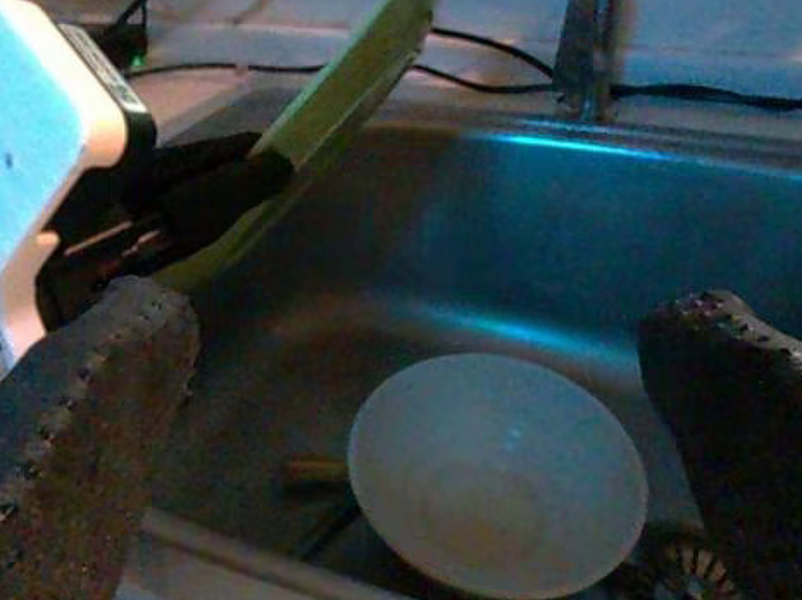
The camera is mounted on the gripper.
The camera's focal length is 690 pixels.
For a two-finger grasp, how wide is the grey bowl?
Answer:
167mm.
